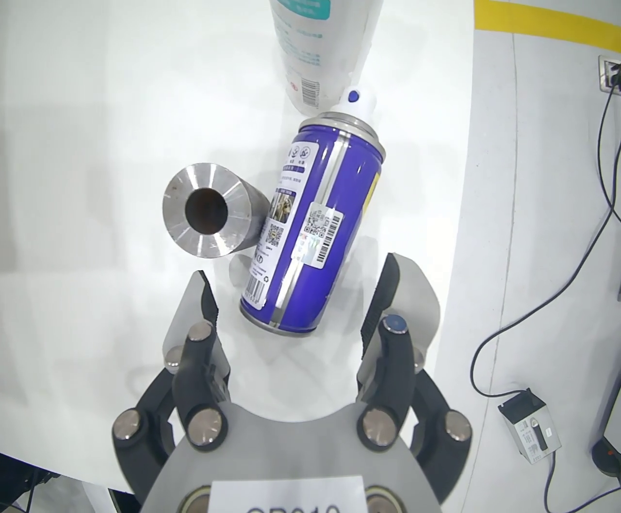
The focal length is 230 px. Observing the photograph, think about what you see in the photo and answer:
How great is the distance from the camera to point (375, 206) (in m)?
0.14

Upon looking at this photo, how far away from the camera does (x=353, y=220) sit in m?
0.10

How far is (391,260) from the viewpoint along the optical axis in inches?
4.22

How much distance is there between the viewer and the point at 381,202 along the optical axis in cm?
14.3

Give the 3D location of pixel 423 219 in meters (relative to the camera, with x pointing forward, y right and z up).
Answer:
(0.143, 0.073, 0.020)

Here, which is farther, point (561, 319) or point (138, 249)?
point (561, 319)

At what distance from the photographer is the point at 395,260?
10.5 cm

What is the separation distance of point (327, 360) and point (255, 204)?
0.12m

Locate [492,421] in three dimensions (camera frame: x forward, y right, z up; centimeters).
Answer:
(74.3, 63.3, -56.7)

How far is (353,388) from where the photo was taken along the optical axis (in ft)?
0.54

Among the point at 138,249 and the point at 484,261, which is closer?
the point at 138,249

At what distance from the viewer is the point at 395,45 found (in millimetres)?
128

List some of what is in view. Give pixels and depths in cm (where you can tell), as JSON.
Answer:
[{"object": "metal cylinder", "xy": [211, 211]}, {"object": "blue spray can", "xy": [312, 229], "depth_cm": 10.0}, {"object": "white bottle", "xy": [321, 42], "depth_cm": 7.2}]

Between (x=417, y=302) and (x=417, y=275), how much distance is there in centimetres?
1.3

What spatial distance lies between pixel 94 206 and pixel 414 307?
202 millimetres

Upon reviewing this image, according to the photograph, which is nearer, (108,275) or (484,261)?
(108,275)

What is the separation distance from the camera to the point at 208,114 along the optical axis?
0.461ft

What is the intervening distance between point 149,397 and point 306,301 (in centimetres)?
6.7
